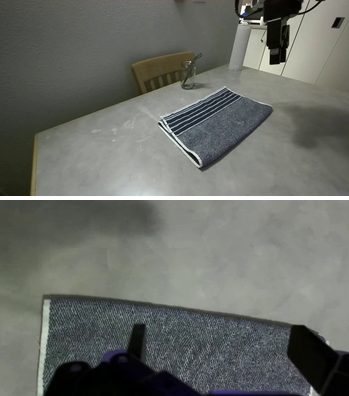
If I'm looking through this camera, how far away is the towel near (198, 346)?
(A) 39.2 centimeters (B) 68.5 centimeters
(A)
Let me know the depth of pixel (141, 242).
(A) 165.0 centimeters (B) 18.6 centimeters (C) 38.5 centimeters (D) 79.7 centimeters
(C)
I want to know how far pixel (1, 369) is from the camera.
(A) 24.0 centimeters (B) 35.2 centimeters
(B)
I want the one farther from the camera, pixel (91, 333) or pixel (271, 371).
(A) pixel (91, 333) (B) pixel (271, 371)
(B)
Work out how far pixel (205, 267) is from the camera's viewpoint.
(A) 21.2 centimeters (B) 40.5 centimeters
(B)
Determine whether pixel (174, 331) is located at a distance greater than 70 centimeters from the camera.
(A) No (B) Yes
(A)
